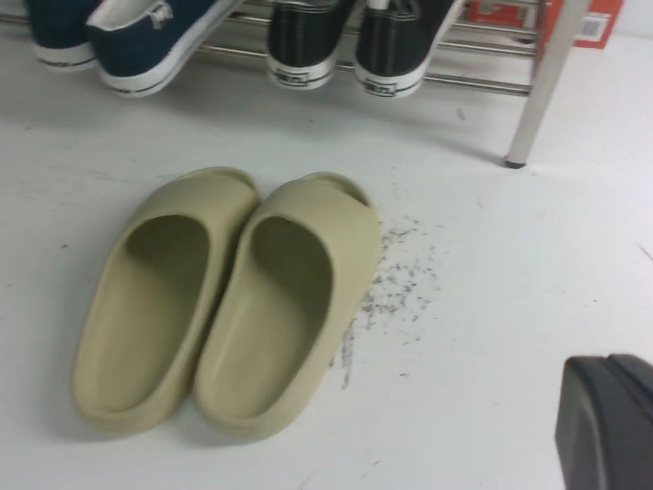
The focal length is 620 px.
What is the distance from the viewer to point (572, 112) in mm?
681

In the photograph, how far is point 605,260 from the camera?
553 millimetres

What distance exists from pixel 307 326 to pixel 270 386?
0.057 metres

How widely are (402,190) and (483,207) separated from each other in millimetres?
80

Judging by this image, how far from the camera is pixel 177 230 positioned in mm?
531

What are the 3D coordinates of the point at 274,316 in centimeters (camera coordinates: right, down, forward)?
(-4.2, 5.8, 49.8)

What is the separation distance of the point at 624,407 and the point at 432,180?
0.538 meters

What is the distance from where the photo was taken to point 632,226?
1.893ft

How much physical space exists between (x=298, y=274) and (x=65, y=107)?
356mm

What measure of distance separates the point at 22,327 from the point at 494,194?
439 mm

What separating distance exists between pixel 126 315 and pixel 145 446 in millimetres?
101

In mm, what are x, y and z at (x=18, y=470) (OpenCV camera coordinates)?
(-216, 158, 440)

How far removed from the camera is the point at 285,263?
0.516 meters

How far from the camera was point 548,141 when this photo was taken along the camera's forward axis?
2.135 feet

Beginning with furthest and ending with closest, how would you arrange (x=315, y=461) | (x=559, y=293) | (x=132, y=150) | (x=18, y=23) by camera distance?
(x=18, y=23) → (x=132, y=150) → (x=559, y=293) → (x=315, y=461)

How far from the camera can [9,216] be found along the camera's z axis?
0.587 metres

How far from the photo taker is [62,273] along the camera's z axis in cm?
54.6

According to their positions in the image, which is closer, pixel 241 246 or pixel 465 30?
pixel 241 246

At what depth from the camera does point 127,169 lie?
2.048 ft

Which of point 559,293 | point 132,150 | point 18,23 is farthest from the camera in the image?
point 18,23

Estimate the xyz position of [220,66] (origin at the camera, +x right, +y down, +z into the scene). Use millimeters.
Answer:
(-124, -209, 729)

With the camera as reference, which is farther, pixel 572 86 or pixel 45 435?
pixel 572 86

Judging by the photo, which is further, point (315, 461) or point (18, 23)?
point (18, 23)
